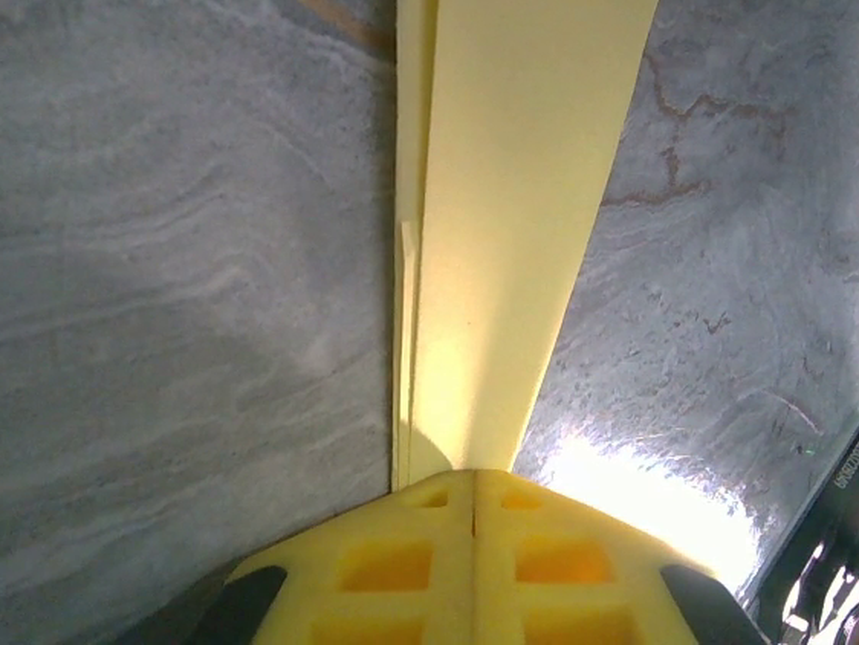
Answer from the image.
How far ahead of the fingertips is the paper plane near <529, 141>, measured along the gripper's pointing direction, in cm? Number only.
1.3

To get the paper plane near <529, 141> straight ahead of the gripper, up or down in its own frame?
up

